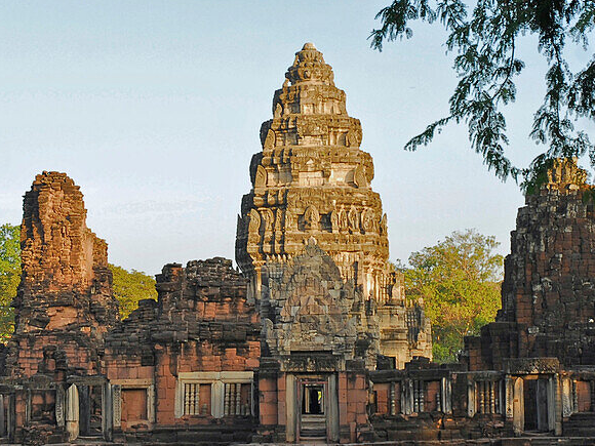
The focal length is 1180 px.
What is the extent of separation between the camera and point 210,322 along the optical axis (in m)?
30.6

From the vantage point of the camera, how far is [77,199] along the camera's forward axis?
47.9m

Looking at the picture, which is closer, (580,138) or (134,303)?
(580,138)

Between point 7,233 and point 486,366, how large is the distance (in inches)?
1318

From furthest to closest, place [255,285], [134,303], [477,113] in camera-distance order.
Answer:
[134,303]
[255,285]
[477,113]

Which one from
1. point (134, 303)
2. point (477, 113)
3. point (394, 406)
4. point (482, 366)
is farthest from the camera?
point (134, 303)

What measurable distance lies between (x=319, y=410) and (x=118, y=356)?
27.4 m

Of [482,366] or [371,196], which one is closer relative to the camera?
[482,366]

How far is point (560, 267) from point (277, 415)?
19.1 meters

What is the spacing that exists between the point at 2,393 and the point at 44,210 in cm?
1556

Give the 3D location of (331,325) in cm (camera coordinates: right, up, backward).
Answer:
(86, -256, -2963)

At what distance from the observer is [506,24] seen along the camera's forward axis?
458 inches

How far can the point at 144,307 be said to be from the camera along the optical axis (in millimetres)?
37681

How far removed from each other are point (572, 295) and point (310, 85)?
31.7 metres

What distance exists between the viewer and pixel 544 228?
142 ft

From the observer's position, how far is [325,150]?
68717 mm

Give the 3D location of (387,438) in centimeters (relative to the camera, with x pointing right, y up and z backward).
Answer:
(205, -493, -2721)

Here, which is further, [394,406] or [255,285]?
[255,285]

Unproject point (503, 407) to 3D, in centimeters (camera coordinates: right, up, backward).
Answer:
(504, -453, -2912)

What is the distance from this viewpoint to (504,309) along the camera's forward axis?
44380 millimetres

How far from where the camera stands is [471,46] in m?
12.2

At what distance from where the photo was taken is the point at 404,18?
12.4 metres

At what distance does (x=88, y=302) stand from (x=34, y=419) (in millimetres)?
13796
